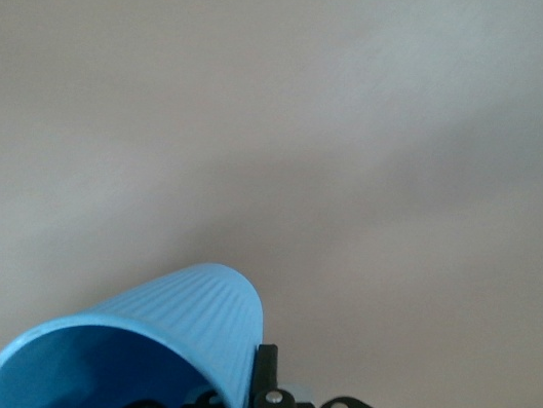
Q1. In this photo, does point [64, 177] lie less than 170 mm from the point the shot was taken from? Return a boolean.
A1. False

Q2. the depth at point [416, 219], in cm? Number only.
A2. 38.7

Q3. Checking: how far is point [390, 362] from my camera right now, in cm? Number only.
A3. 42.1

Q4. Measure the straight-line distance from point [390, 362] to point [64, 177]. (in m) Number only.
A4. 0.401

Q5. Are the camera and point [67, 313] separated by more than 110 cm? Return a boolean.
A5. False

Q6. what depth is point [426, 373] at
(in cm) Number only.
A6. 41.9

